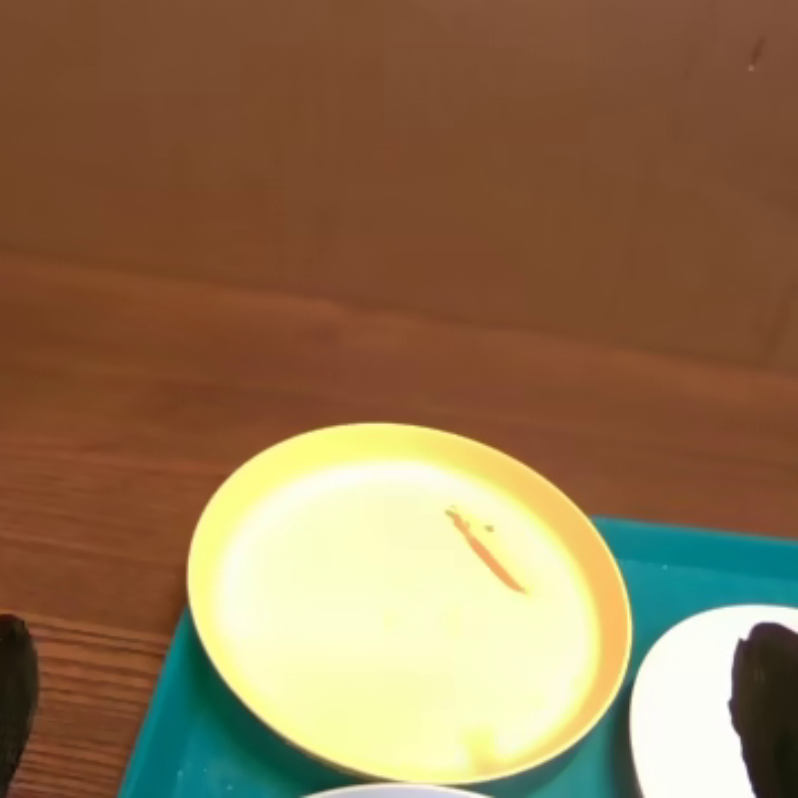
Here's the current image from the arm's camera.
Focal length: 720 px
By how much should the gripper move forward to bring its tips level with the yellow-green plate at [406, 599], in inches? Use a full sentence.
To be level with the yellow-green plate at [406, 599], the gripper must still advance 6.7 inches.
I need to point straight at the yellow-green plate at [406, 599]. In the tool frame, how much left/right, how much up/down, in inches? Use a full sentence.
It's 0.4 inches right and 5.6 inches down in the gripper's frame.
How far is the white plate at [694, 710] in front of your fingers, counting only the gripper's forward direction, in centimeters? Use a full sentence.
The approach depth from the fingertips to the white plate at [694, 710] is about 13.0 centimeters.
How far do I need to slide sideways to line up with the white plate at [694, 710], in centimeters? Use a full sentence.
The lateral move that lines the hand up with the white plate at [694, 710] is 12.3 centimeters right.
